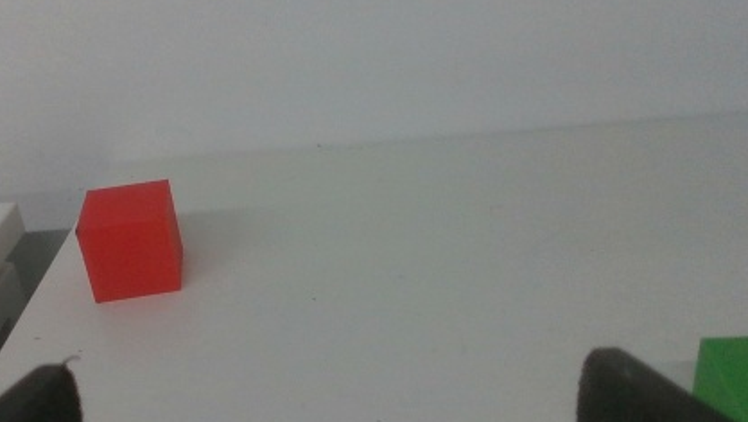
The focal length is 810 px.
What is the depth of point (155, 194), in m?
0.488
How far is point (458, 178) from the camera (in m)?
0.576
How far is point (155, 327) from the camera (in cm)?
45.7
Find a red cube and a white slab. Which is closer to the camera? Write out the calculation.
Red cube: at (126, 228), depth ≈ 46.0 cm
White slab: at (325, 394), depth ≈ 39.2 cm
Comparison: 39.2 < 46.0
Closer: white slab
